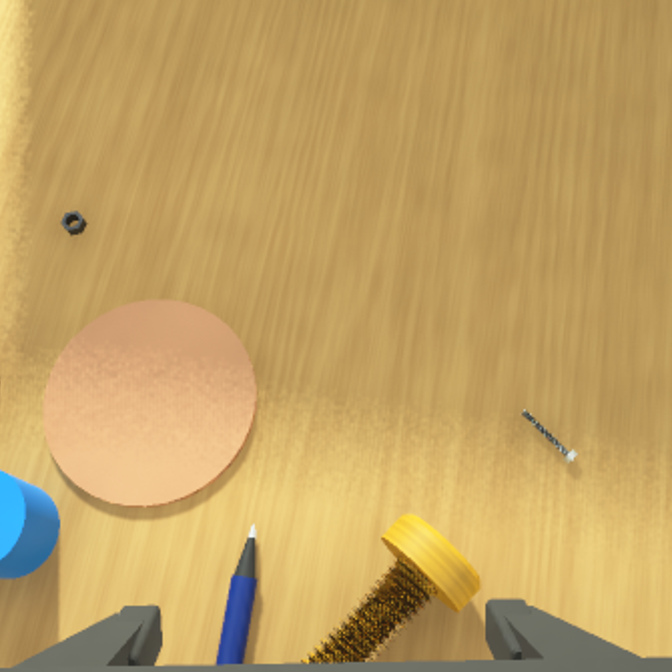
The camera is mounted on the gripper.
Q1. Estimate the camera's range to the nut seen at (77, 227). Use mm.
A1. 346

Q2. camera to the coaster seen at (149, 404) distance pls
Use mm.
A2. 311

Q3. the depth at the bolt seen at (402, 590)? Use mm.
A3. 254

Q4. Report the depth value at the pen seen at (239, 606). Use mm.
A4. 270

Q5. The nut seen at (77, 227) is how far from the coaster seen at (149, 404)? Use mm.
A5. 97

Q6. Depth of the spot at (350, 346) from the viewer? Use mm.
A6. 321

